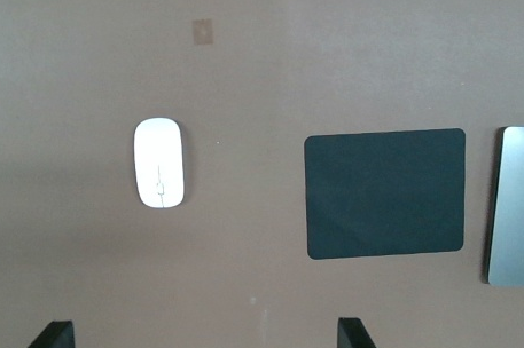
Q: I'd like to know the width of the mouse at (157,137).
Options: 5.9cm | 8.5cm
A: 5.9cm
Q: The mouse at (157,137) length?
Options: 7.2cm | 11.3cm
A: 11.3cm
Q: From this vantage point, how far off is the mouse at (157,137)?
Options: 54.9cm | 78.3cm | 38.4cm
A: 54.9cm
